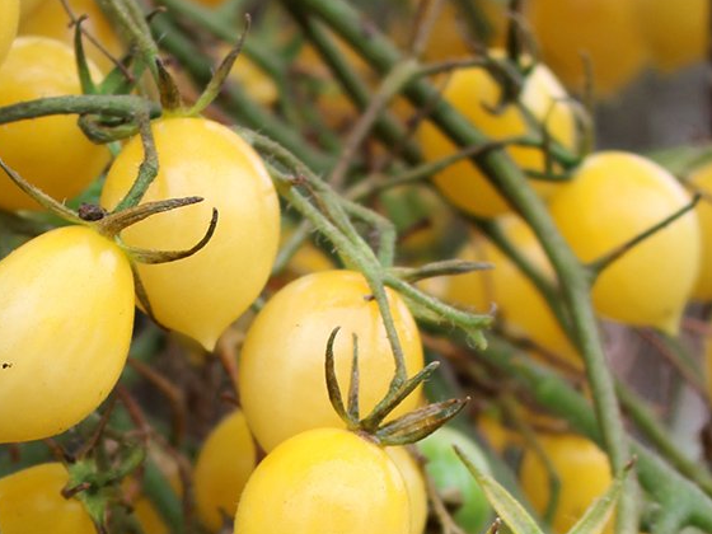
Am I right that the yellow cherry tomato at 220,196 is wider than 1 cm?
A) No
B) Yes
B) Yes

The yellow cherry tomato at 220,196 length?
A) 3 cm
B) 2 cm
A) 3 cm

